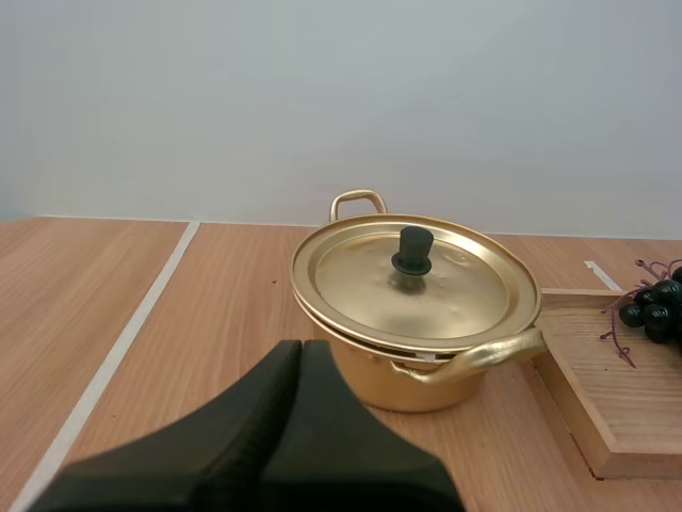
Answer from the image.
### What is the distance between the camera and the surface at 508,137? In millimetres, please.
That's 444 mm.

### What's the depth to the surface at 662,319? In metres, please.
0.313 m.

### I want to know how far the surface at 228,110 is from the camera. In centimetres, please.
Maybe 42.1 cm.

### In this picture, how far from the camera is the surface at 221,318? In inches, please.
Looks like 13.6 in.

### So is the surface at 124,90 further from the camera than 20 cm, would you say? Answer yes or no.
Yes

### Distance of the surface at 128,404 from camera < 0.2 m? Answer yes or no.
No

